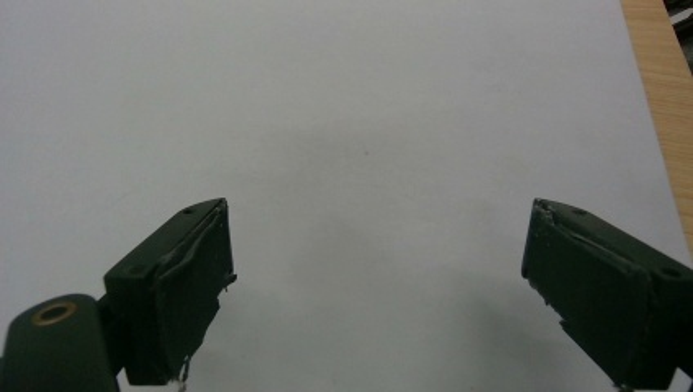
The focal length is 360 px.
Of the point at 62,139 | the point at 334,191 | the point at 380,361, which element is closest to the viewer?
the point at 380,361

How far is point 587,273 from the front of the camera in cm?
7.2

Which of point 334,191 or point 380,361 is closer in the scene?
point 380,361

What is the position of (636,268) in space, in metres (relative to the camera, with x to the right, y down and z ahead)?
(0.051, 0.013, 0.062)

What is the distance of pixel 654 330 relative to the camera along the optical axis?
0.197ft

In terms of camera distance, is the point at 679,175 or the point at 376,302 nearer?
the point at 376,302

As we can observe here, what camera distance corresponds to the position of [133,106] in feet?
0.590

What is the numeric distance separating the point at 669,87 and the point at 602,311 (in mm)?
186

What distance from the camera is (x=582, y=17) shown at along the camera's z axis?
7.74 inches

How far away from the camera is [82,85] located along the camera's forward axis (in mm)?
192

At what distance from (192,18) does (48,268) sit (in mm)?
162

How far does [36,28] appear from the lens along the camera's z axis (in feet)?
0.734

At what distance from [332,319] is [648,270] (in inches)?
3.49

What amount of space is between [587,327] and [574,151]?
4.09 inches

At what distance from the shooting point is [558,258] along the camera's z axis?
0.080 metres

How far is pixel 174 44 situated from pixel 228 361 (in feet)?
0.588

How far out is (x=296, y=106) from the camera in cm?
17.4

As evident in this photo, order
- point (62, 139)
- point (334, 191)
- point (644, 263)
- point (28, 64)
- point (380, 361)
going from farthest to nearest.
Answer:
point (28, 64), point (62, 139), point (334, 191), point (380, 361), point (644, 263)

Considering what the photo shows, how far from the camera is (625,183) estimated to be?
5.64 inches

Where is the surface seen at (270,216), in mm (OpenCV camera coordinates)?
(-30, 8, 144)

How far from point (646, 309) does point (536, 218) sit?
31 millimetres

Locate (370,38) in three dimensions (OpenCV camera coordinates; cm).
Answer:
(1.3, -8.7, 19.6)

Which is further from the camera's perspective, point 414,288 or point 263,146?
point 263,146
